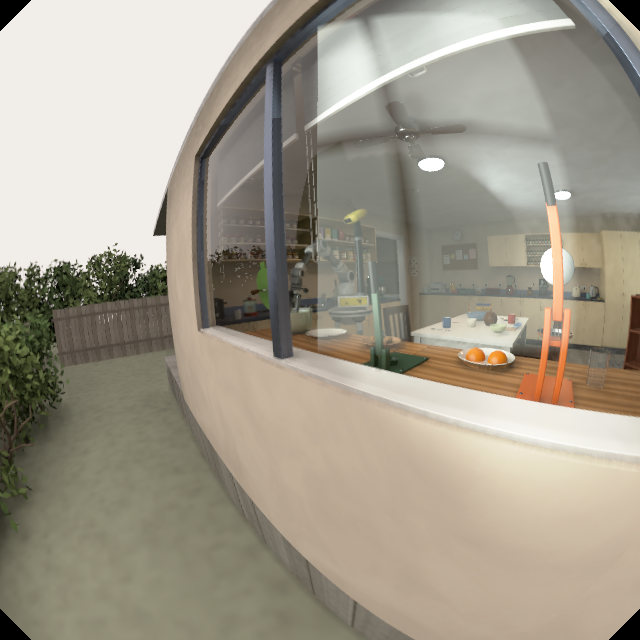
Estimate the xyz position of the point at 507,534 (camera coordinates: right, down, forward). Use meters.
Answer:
(0.293, 0.336, 0.228)

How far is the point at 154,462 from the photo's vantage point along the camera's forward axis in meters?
2.184

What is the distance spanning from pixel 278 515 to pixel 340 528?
520 mm

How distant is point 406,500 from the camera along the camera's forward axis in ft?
1.275

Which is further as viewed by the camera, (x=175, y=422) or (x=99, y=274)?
(x=99, y=274)

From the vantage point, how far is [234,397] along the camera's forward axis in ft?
3.385

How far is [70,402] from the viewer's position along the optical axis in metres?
3.237

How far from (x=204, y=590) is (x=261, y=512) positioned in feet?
2.542

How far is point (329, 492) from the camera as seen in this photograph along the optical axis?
58.1cm

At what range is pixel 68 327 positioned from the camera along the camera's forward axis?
5.517 metres

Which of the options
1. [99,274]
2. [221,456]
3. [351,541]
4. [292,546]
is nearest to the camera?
[351,541]

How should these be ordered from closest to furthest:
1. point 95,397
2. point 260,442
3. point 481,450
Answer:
point 481,450 → point 260,442 → point 95,397

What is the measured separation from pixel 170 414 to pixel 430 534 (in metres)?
4.075

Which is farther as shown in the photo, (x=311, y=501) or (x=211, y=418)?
(x=211, y=418)

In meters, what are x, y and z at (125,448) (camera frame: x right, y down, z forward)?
(-2.432, 1.607, 2.324)

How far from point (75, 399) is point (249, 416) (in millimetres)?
5420

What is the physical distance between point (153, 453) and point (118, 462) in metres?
0.476

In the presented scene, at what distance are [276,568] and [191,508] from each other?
0.955 meters

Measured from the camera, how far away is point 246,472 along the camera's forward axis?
114.2cm

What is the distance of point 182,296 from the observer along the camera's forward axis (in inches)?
67.68

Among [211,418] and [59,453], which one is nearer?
[211,418]

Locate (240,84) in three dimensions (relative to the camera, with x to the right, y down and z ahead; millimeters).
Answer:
(-329, -975, 725)

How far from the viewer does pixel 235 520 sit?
1571mm
